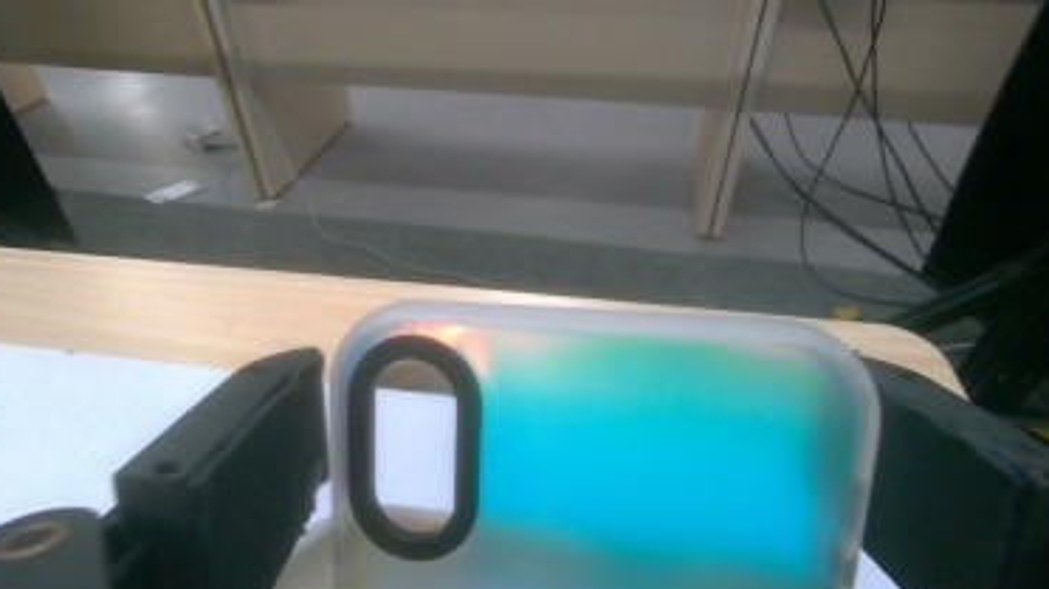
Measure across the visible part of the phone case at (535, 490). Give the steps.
True span ≈ 6.5 cm
Opposite edges: (334, 490), (867, 490)
Span in the image = 867 - 334 = 533 px
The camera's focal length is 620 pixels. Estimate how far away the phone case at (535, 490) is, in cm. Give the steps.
Distance = focal length · true span / span in the image = 620 · 6.5 / 533 = 7.6 cm
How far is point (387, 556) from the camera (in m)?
0.079
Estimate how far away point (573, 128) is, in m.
2.052
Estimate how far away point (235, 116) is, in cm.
151.7
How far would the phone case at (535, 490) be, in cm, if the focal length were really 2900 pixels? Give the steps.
Distance = focal length · true span / span in the image = 2900 · 6.5 / 533 = 35.4 cm
